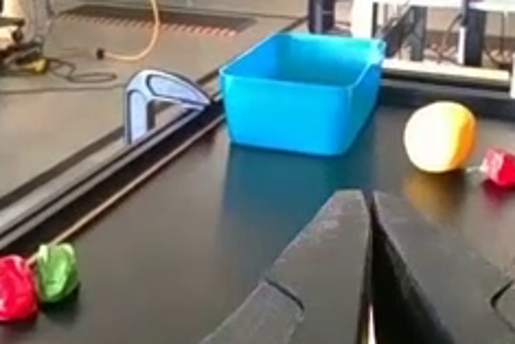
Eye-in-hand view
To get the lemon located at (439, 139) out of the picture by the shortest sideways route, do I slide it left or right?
Right.
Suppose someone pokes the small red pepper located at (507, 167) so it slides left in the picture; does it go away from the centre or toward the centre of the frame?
Toward the centre.
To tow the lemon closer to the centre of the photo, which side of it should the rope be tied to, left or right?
Left.
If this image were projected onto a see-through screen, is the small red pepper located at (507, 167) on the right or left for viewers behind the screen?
Left.
